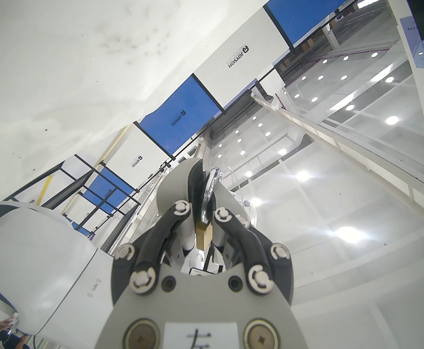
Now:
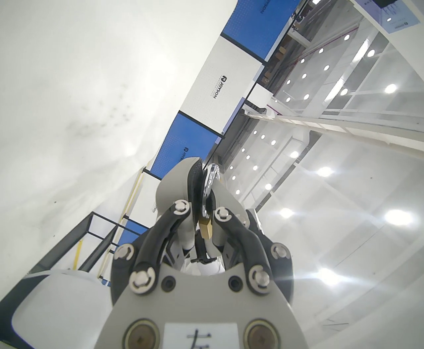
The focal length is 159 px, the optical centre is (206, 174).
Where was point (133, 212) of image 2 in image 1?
[111, 161]
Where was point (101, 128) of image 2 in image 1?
[132, 51]
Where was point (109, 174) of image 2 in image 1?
[113, 113]
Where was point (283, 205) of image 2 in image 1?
[256, 194]
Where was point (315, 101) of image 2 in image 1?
[320, 107]
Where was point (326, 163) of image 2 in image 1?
[307, 168]
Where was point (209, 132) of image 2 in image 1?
[212, 103]
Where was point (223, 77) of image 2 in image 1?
[245, 47]
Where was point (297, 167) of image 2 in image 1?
[281, 164]
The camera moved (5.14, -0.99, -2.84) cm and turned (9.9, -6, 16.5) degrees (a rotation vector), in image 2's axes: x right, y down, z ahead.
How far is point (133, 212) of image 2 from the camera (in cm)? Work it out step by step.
In image 1: (111, 161)
Lens distortion: small
With the camera's turn undone = (111, 161) rotated by (-9.9, 6, -16.5) degrees = (135, 212)
Parallax in x = 135 − 133 = 2 px, too small to triangulate
Depth by eye ≈ 415.9 cm
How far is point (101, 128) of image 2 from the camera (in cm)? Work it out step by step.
In image 1: (132, 51)
Lens distortion: too large to triangulate
Depth by eye ≈ 19.4 cm
